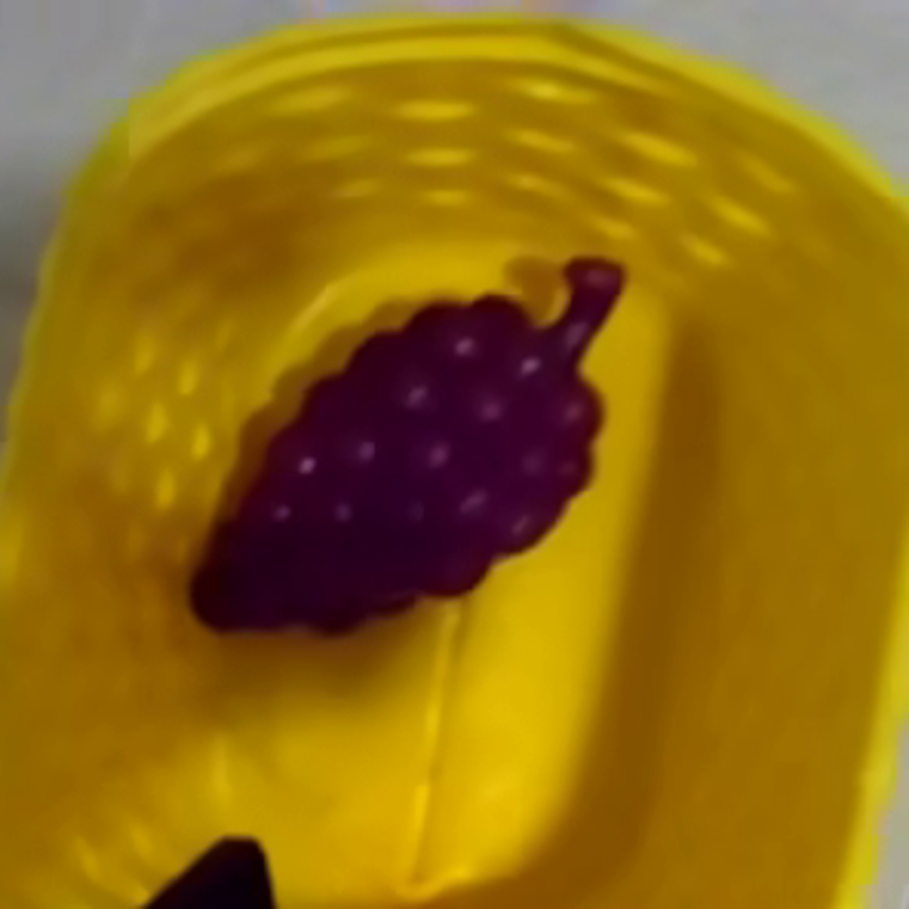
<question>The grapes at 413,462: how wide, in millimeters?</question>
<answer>~61 mm</answer>
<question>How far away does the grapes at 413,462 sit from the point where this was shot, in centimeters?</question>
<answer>~27.7 cm</answer>
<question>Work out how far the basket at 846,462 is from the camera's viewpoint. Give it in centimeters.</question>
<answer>~26.3 cm</answer>
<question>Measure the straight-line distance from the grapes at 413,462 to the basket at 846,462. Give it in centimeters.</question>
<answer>~10.0 cm</answer>
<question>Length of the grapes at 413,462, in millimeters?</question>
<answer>~127 mm</answer>
